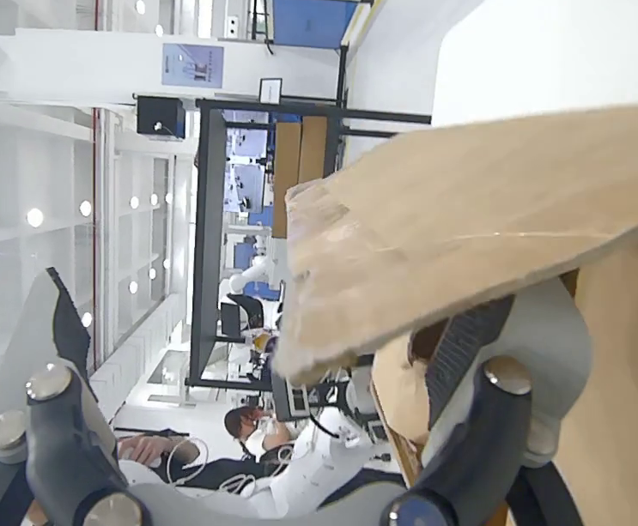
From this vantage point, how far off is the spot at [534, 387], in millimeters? Roughly 83 mm.
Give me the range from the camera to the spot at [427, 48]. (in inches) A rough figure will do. Roughly 94 in.
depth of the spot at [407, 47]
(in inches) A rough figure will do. Roughly 109 in.
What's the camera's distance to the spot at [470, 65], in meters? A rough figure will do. Roughly 0.61 m.
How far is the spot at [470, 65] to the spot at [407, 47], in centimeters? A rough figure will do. Roughly 247 cm.
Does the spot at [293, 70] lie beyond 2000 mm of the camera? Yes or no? Yes.
